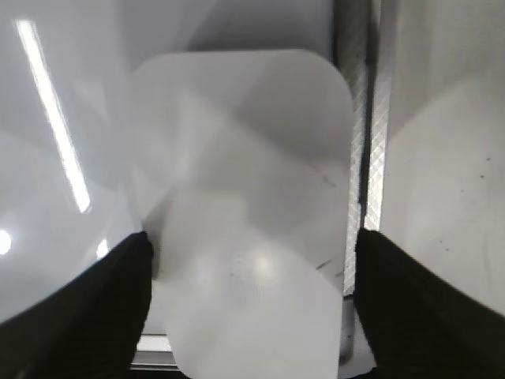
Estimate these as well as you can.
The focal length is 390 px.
Q1. where's the eraser at (244, 212) from the tool tip, lateral vertical and depth
(in cm)
A1. To get to the eraser at (244, 212): 0.2 cm left, 1.8 cm up and 0.5 cm back.

